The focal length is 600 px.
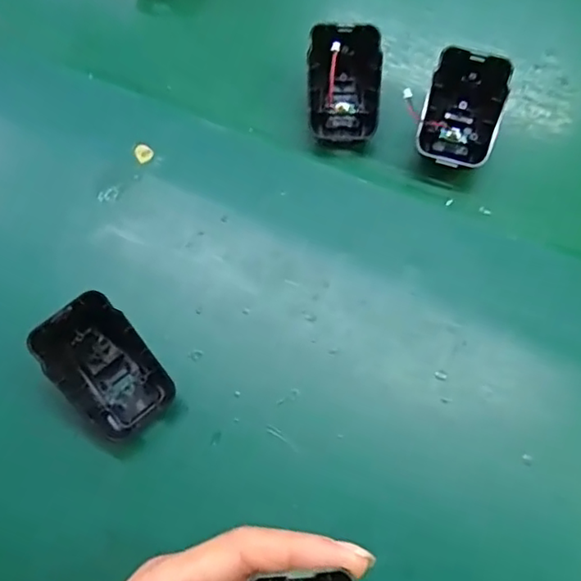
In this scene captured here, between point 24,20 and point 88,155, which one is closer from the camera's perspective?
point 88,155

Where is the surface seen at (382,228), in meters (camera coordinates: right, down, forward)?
(0.054, -0.037, 0.351)

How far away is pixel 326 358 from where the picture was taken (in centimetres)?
31.8

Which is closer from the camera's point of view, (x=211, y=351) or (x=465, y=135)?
(x=211, y=351)

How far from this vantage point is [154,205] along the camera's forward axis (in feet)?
1.166

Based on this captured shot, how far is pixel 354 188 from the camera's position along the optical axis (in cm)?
36.4

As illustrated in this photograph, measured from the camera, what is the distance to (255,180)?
36.2cm

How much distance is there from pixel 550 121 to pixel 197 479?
0.306 m

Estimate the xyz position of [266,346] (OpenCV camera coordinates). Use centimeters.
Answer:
(-1.3, 3.0, 32.2)

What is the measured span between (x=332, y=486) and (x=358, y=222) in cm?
15.0

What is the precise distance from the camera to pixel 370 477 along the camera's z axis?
0.976 feet

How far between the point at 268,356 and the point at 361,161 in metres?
0.144

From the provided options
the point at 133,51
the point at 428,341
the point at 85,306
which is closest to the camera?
the point at 85,306

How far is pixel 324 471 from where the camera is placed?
0.980ft

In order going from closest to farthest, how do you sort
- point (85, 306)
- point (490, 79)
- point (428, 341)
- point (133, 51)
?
1. point (85, 306)
2. point (428, 341)
3. point (490, 79)
4. point (133, 51)

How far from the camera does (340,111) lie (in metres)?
0.374

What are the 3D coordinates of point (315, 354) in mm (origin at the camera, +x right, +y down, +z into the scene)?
(13, 34, 319)

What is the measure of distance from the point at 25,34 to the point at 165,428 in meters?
0.297

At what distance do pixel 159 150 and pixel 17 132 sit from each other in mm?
92

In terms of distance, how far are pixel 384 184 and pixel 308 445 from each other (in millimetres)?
165

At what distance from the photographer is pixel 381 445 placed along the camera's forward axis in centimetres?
30.2

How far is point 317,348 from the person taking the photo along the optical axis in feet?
1.050

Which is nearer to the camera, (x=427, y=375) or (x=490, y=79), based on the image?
(x=427, y=375)
